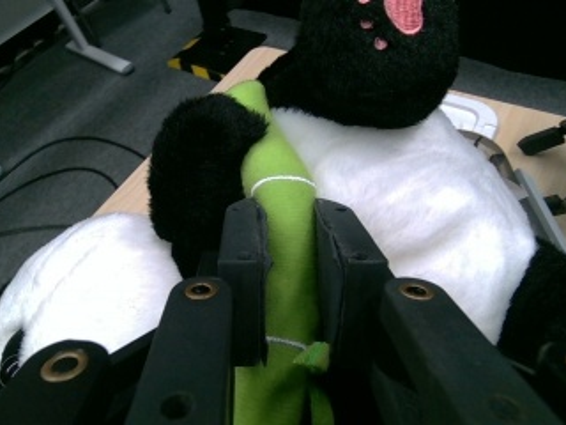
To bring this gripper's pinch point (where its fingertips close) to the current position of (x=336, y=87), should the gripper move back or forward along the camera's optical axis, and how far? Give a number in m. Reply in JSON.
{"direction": "forward", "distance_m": 0.021}

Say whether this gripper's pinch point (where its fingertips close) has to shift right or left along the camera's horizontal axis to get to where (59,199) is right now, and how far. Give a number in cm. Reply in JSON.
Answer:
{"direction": "left", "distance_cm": 84.9}

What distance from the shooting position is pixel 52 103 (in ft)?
5.696

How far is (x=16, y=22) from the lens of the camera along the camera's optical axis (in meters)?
1.631

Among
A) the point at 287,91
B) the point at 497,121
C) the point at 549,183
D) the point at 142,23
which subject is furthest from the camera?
the point at 142,23

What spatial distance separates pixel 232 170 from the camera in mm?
136

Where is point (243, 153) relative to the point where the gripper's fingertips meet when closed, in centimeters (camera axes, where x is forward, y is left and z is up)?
(2.1, 1.5, 2.8)

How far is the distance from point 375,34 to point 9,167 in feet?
6.021

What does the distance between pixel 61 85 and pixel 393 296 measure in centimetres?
216.0

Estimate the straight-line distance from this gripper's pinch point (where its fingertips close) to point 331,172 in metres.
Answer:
0.035

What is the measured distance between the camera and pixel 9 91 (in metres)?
1.843

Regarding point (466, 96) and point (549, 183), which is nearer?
point (549, 183)

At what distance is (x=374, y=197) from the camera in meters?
0.127

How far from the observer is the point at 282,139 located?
14.0 centimetres

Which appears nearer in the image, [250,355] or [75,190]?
[250,355]

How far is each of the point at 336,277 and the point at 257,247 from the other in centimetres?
1.8

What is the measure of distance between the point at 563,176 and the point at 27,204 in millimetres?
1599

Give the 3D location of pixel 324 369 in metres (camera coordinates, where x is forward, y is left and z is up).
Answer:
(0.087, -0.009, -0.035)

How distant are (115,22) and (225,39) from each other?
0.781m

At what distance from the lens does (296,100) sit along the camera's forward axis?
6.35 inches

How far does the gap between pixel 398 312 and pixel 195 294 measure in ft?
0.117

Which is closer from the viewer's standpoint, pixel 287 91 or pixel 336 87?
pixel 336 87

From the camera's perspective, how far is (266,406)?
0.088 m

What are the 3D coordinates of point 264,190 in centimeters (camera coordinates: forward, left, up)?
(11.5, 0.6, 0.7)

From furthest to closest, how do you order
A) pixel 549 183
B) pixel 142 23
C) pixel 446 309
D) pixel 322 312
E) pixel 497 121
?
pixel 142 23 > pixel 497 121 > pixel 549 183 > pixel 322 312 > pixel 446 309

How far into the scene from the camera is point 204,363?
0.174 feet

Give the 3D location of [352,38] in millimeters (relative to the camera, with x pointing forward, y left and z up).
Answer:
(129, -23, 58)
